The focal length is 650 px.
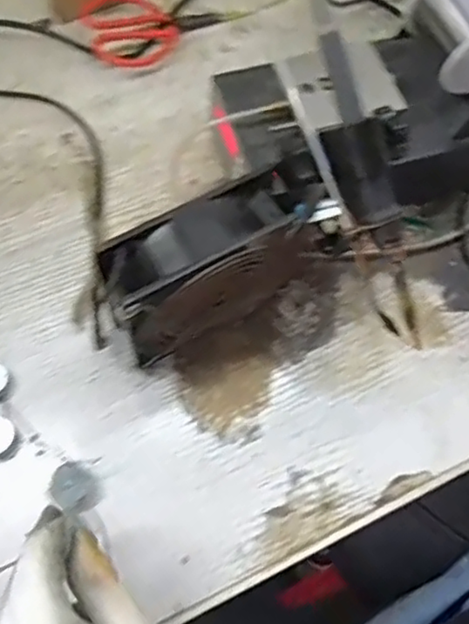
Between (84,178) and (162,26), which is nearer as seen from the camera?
(84,178)

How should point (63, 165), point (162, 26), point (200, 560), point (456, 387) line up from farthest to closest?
1. point (162, 26)
2. point (63, 165)
3. point (456, 387)
4. point (200, 560)

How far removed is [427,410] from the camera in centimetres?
44.7

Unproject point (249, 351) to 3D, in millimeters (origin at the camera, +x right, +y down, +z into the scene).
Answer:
(10, 27, 456)

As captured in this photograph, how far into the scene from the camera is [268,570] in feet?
1.34

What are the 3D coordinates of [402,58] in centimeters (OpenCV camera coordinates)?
(12.4, -18.7, 47.1)

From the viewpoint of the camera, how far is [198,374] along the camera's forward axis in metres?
0.45

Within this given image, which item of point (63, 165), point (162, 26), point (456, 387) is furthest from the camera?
point (162, 26)

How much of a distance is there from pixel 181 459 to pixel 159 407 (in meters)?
0.04

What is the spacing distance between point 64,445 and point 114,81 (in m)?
0.31

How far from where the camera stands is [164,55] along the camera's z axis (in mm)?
551

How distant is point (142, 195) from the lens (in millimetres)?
495

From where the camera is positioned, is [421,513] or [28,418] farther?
[421,513]

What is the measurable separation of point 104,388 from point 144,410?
31 mm

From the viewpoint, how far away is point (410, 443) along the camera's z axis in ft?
1.44

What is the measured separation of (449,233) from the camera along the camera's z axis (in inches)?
19.55

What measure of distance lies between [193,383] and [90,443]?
0.08 m

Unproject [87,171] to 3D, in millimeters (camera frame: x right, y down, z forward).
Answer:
(-115, -110, 498)

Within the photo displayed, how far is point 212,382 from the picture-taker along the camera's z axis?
44.7cm

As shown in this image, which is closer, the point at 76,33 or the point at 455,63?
the point at 455,63

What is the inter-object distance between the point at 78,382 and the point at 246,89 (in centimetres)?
23.9

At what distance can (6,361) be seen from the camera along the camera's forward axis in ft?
1.46

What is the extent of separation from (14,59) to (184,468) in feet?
1.21
